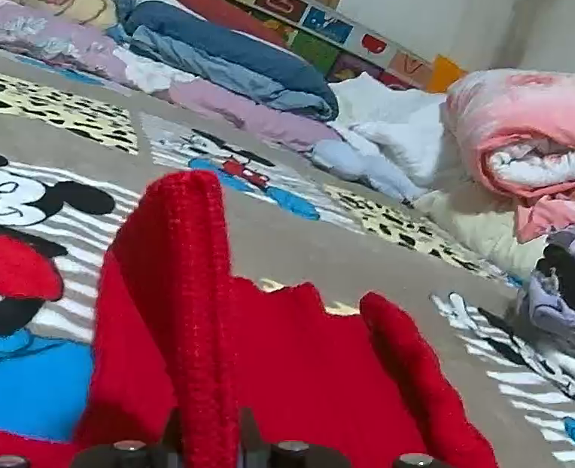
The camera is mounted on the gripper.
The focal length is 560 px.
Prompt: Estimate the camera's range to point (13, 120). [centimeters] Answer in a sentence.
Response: From the viewpoint of this photo, point (13, 120) is 57.3 cm away.

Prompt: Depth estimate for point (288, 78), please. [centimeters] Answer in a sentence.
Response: Point (288, 78) appears at a camera distance of 136.5 cm.

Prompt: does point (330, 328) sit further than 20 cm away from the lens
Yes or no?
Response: yes

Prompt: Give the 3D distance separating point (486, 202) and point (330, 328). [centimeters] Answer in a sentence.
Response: The vector from point (486, 202) to point (330, 328) has a length of 81.4 cm.

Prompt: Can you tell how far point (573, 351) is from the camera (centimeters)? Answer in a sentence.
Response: Looking through the camera, point (573, 351) is about 61.4 cm away.

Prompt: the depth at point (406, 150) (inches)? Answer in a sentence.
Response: The distance between the lens and point (406, 150) is 54.9 in.

